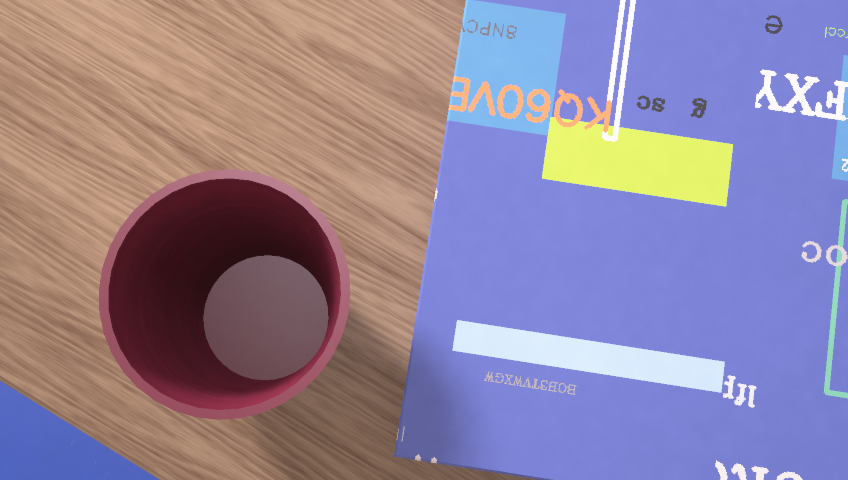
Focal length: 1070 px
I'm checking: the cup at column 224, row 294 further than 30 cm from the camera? Yes
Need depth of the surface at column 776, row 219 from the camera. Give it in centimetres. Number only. 38.6
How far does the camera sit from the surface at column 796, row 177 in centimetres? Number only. 38.9
